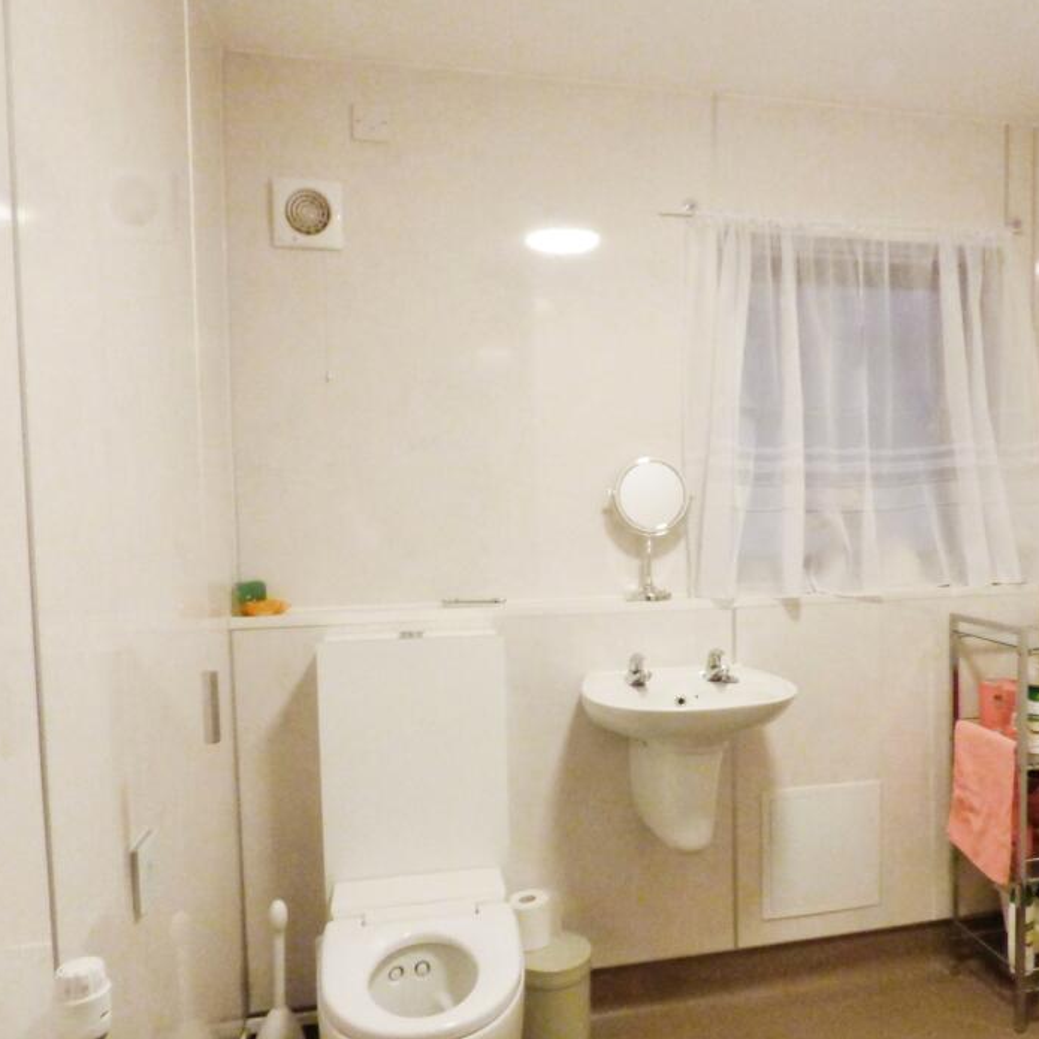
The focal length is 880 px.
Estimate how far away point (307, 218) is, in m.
2.080
